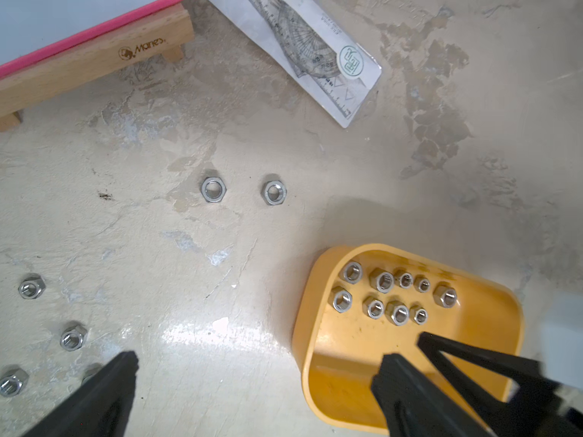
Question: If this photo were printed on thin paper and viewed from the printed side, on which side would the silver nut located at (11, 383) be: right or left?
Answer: Left.

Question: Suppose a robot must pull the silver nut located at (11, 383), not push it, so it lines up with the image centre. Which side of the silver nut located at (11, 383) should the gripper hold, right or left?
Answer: Right.

